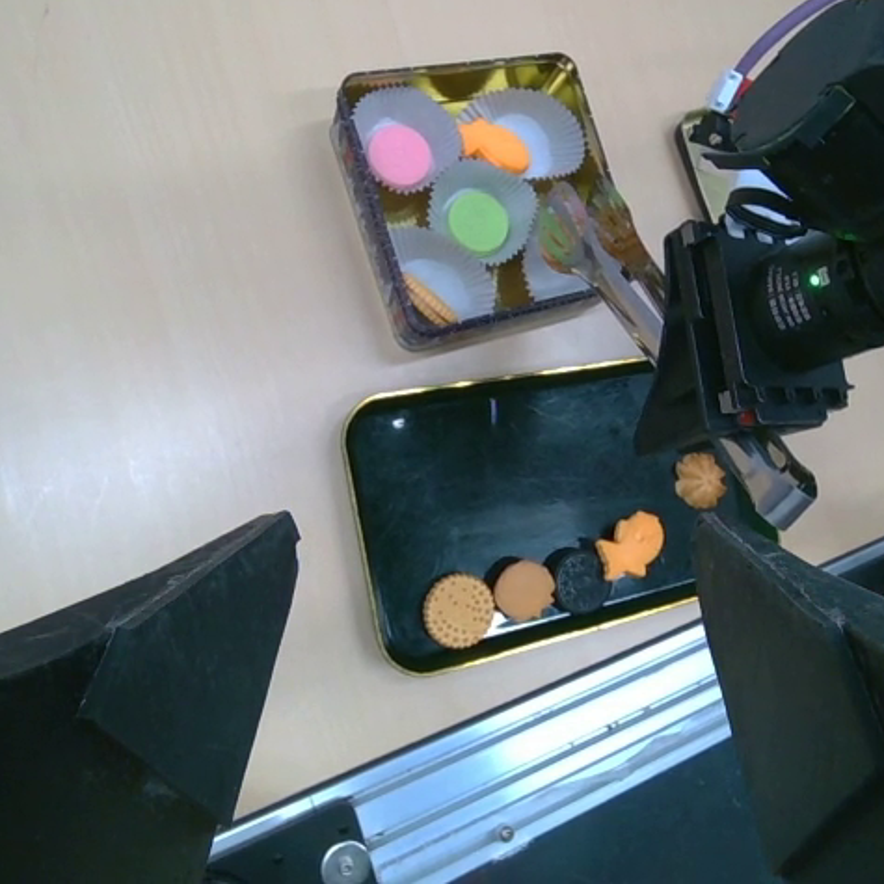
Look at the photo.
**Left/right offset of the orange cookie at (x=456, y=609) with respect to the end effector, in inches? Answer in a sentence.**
Measured left/right from the fingertips, the orange cookie at (x=456, y=609) sits 1.4 inches to the left.

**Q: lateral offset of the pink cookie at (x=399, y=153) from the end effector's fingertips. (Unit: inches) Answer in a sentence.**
The off-center distance of the pink cookie at (x=399, y=153) from the gripper centerline is 3.0 inches to the left.

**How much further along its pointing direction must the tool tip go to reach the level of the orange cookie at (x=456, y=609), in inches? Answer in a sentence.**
Projected onto the approach axis, the distance from the fingertips to the orange cookie at (x=456, y=609) comes to 5.4 inches.

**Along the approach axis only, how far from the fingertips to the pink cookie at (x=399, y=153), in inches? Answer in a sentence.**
The fingertips would come level with the pink cookie at (x=399, y=153) after a forward move of 14.9 inches.

